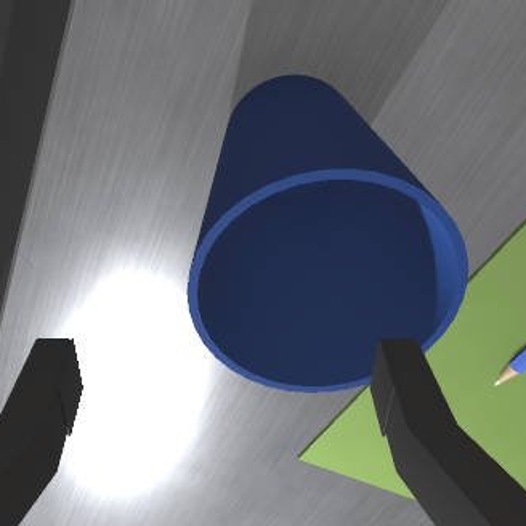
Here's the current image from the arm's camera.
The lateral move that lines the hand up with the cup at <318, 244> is 39mm to the right.
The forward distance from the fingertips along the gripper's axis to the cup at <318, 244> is 98mm.
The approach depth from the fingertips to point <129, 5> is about 138mm.
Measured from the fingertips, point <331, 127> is 82mm away.
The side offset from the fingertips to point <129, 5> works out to 38mm to the left.
